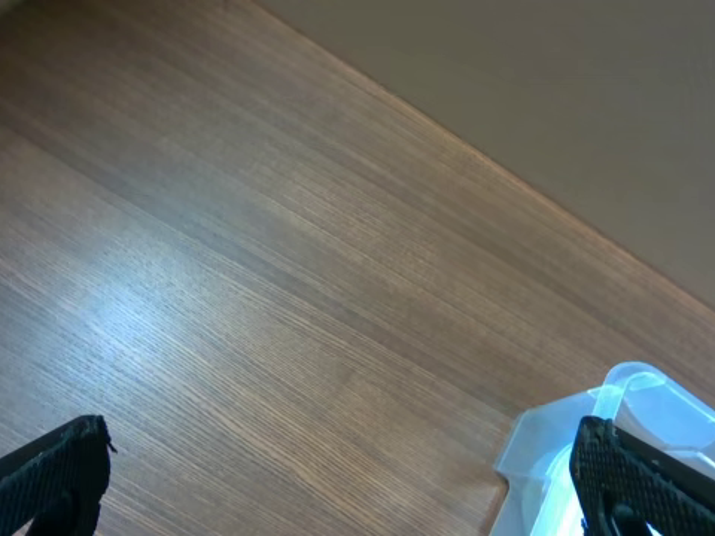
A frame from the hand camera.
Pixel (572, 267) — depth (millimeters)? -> 510
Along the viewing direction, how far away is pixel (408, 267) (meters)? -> 0.465
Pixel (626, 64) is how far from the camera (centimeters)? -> 38.1
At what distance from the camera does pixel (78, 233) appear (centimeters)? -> 40.3
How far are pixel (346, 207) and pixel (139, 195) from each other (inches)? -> 7.5
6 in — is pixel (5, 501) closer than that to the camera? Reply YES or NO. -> YES
